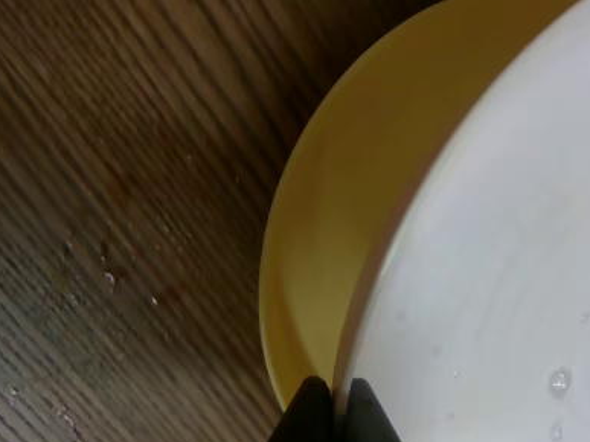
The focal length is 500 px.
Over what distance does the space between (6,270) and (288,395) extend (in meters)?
0.090

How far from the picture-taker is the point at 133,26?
0.473 feet

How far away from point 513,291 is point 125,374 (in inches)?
4.64

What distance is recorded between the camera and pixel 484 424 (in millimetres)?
115

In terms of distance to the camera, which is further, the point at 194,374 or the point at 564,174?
the point at 194,374

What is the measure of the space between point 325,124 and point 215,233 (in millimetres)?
49

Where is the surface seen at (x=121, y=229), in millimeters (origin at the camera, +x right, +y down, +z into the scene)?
(-51, 3, 152)

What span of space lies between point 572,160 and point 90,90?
0.127m

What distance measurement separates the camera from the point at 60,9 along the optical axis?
0.139 metres

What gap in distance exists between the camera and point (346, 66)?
0.161 metres

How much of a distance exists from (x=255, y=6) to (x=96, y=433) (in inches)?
5.53

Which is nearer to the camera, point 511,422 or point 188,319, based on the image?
point 511,422

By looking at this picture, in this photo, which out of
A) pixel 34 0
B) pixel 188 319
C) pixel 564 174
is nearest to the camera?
pixel 564 174

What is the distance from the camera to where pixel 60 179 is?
0.478 feet

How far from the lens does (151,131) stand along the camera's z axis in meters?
0.149

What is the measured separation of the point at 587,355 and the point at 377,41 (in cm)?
10.8

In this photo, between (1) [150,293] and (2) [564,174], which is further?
(1) [150,293]

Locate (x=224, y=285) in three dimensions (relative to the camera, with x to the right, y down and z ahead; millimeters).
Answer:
(-22, 21, 162)

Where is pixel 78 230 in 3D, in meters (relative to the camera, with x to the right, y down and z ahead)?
(-0.062, 0.003, 0.149)

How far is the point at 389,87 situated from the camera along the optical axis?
152mm

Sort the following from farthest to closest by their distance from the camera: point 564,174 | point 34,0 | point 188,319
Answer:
point 188,319 → point 34,0 → point 564,174

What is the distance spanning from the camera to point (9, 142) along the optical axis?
14.1 centimetres

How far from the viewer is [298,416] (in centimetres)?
7.5
